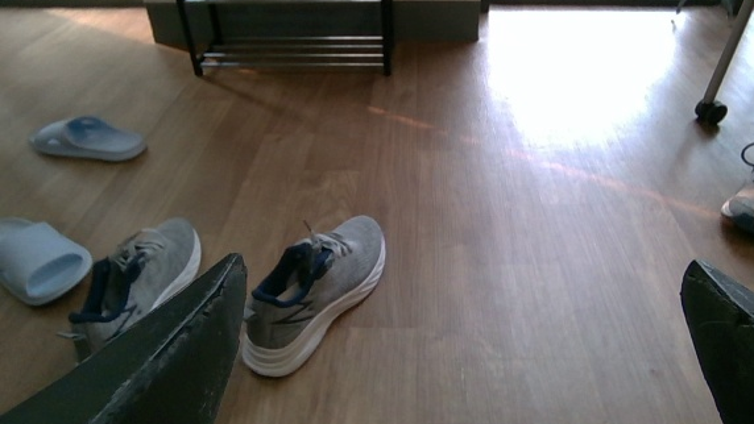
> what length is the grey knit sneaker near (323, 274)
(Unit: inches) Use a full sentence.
In the real world, the longest dimension of the grey knit sneaker near (323, 274) is about 10.4 inches.
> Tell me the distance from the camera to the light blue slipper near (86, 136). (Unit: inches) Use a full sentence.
From the lens, the light blue slipper near (86, 136) is about 41.7 inches away.
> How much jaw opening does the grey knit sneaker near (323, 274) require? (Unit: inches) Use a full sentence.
From the image, the width of the grey knit sneaker near (323, 274) is estimated at 4.1 inches.
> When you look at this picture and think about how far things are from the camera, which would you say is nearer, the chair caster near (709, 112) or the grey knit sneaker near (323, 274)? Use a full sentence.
The chair caster near (709, 112) and the grey knit sneaker near (323, 274) differ in depth, and the closer of them is the grey knit sneaker.
